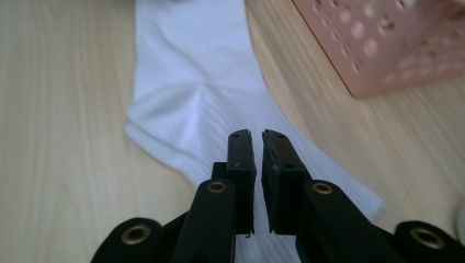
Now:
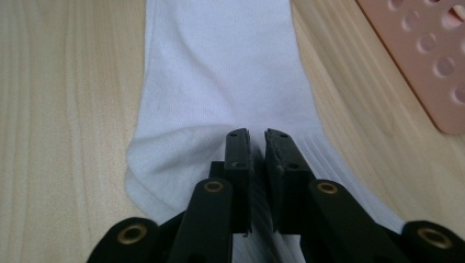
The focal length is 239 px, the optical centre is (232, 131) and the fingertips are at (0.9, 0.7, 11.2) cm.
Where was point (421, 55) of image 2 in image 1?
[335, 42]
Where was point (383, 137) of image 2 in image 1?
[311, 99]
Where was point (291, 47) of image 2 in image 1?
[245, 39]
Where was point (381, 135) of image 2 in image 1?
[310, 98]
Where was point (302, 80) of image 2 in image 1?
[253, 60]
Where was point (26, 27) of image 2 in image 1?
[42, 26]
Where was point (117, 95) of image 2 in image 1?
[114, 73]
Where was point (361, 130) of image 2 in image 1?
[296, 96]
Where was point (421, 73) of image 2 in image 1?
[337, 56]
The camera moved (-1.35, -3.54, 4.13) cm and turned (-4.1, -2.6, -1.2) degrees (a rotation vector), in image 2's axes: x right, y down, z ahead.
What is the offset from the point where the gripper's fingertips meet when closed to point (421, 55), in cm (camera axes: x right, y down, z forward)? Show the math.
In image 1: (335, 42)
Lens distortion: small
With the camera's turn undone = (335, 42) rotated by (4.1, 2.6, 1.2) degrees = (354, 22)
Parallax in x = 354 - 421 = -67 px
Pixels from centre = 354 - 232 = 122 px
Depth = (focal length · move right - pixels from centre · move ahead) / parallax = (239 · (-1.35) - 122 · 4.13) / (-67) = (-322.65 - 503.86) / (-67) = -826.51 / (-67) = 12.3 cm
Right of the camera = (x - centre x) · depth / focal length = (421 - 232) · 12.3 / 239 = 9.7 cm
Down from the camera = (y - centre y) · depth / focal length = (55 - 131) · 12.3 / 239 = -3.9 cm
Offset = (right, down, depth) - fingertips = (9.7, -3.9, 12.3) - (0.9, 0.7, 11.2) = (8.8, -4.6, 1.1) cm
Is that point where the fingertips would close? no
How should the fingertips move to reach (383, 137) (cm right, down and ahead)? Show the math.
In image 1: (311, 99)
Lens distortion: small
With the camera's turn undone = (311, 99) rotated by (4.1, 2.6, 1.2) degrees = (325, 83)
Parallax in x = 325 - 383 = -58 px
Pixels from centre = 325 - 232 = 93 px
Depth = (focal length · move right - pixels from centre · move ahead) / parallax = (239 · (-1.35) - 93 · 4.13) / (-58) = (-322.65 - 384.09) / (-58) = -706.74 / (-58) = 12.2 cm
Right of the camera = (x - centre x) · depth / focal length = (383 - 232) · 12.2 / 239 = 7.7 cm
Down from the camera = (y - centre y) · depth / focal length = (137 - 131) · 12.2 / 239 = 0.3 cm
Offset = (right, down, depth) - fingertips = (7.7, 0.3, 12.2) - (0.9, 0.7, 11.2) = (6.8, -0.4, 1.0) cm
Is that point where the fingertips would close? no
